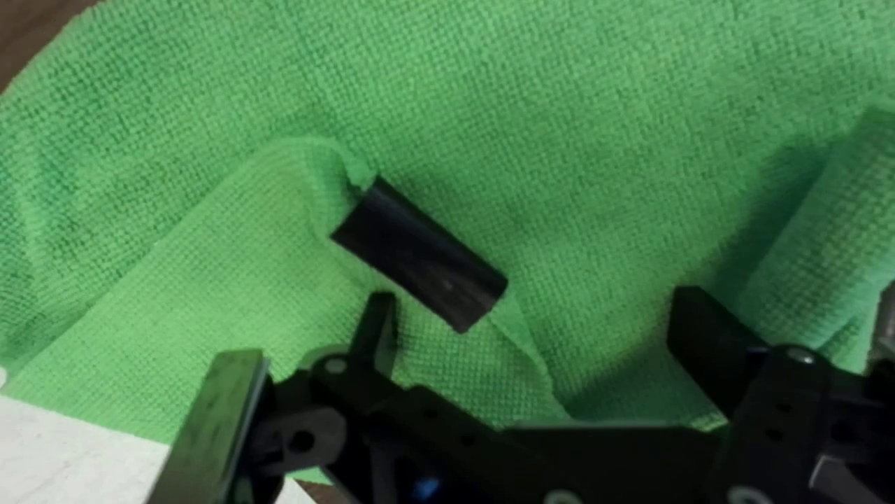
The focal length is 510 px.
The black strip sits 14.5 cm from the camera.
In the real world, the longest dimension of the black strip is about 4.8 cm.
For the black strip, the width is 2.0 cm.
